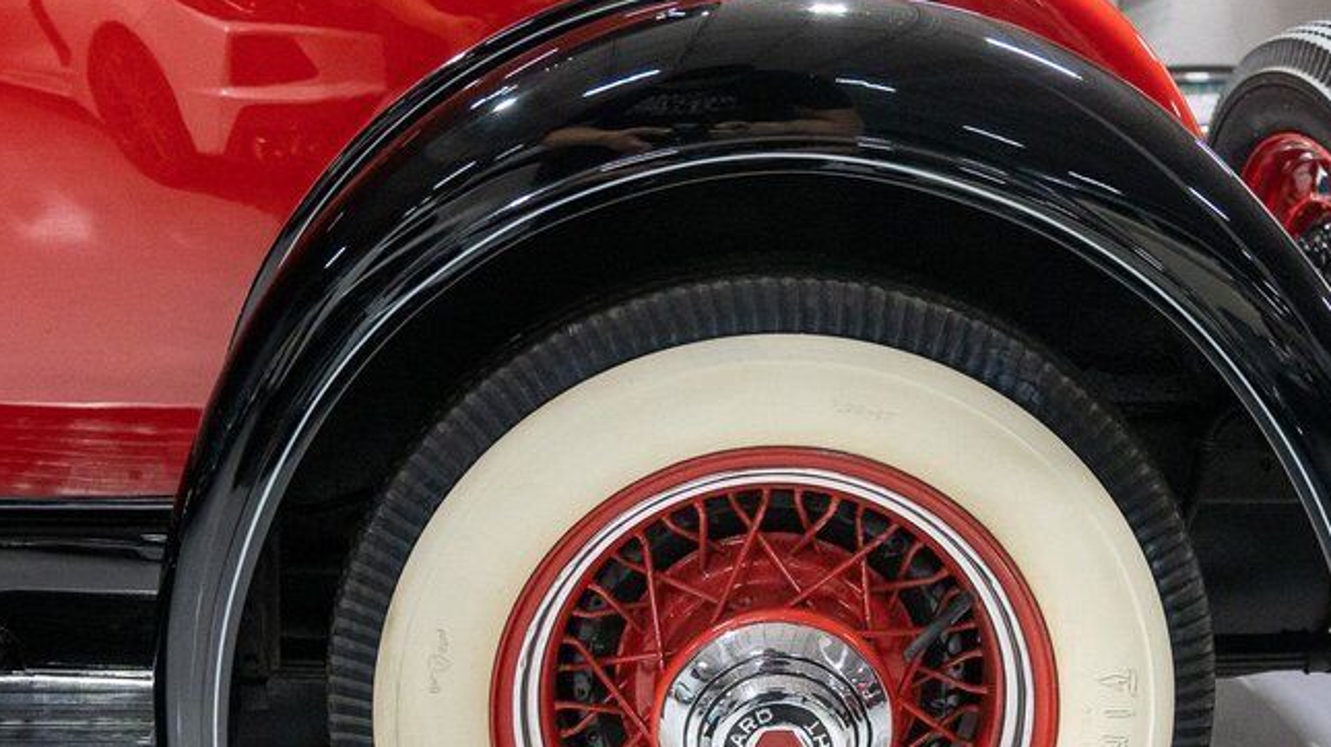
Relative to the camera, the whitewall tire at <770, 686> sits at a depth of 1.28m.
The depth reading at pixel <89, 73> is 1.29m.
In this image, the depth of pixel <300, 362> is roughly 1.19m.
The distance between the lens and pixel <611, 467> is 1.26m.
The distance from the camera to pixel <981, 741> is 1.35m.
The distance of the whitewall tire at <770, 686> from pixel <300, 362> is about 0.45m.
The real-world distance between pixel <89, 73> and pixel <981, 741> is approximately 0.94m.
